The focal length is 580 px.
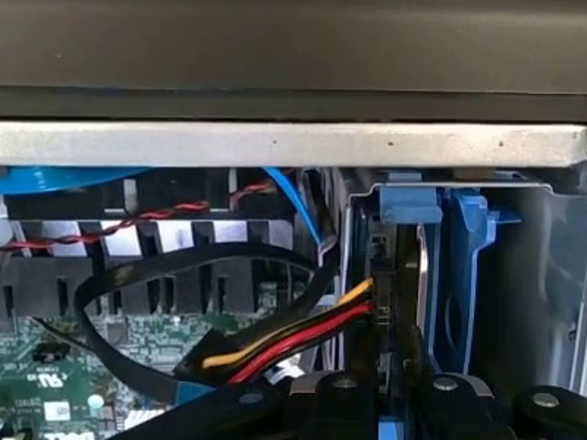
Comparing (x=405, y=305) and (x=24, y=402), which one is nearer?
(x=405, y=305)

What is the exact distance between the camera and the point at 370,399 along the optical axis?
0.341ft

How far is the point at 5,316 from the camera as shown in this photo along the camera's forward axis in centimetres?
23.8

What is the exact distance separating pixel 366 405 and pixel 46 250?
170mm

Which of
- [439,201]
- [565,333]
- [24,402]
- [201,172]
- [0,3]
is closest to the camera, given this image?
[0,3]

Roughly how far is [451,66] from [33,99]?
9.9 centimetres

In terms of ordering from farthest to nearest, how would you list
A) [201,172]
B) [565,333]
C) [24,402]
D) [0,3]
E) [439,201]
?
[24,402], [201,172], [565,333], [439,201], [0,3]

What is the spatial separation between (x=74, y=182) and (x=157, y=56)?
42mm

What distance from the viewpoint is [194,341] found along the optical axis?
12.83 inches

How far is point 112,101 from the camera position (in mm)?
138

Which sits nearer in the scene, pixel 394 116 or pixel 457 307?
pixel 394 116

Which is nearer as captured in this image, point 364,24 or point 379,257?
point 364,24

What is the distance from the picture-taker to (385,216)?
0.156m

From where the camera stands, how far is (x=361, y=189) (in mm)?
161

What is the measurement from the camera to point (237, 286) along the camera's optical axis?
234 millimetres

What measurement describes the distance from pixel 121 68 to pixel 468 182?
0.095 meters

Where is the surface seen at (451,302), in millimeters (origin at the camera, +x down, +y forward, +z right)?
(31, 215, 59)

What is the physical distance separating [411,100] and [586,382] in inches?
3.86

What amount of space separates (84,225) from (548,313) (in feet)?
0.553

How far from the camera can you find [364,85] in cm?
13.5

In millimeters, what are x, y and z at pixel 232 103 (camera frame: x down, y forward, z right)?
(-28, 138, -14)

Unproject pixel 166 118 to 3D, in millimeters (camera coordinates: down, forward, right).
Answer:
(-25, 140, -30)

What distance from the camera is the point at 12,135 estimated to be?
0.140 m
